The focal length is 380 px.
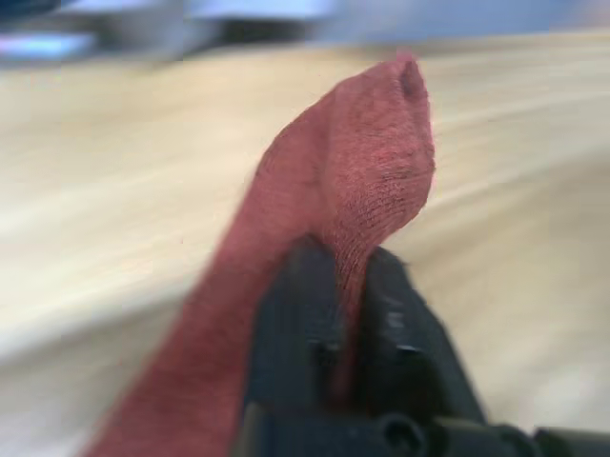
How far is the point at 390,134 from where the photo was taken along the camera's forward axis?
3.55 inches

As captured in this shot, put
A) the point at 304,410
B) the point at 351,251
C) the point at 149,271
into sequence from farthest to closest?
1. the point at 149,271
2. the point at 351,251
3. the point at 304,410

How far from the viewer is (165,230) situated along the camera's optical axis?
0.503 feet

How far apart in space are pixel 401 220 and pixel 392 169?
0.039 feet

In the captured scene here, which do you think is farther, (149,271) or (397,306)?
(149,271)

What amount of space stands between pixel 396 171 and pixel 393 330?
0.038 meters

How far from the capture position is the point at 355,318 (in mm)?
72

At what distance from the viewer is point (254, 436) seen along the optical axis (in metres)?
0.050

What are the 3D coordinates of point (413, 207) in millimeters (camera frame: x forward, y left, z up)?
(87, -25, 5)

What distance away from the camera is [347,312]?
7.3cm

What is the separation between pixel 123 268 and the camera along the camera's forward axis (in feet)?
0.471

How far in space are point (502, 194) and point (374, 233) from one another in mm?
162

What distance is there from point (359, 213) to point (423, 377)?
36mm

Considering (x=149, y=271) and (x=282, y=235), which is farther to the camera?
(x=149, y=271)

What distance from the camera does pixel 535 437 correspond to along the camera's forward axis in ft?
0.176

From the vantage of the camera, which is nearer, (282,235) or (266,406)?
(266,406)

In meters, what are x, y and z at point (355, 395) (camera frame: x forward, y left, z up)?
(0.067, -0.009, -0.030)

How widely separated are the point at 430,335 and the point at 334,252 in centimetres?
2.4

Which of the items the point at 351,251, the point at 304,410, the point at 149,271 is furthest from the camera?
the point at 149,271

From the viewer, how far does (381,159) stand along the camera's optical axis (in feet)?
0.286

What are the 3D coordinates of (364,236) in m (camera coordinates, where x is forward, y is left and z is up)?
(0.080, -0.013, -0.002)

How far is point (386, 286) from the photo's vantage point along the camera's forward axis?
0.236 ft
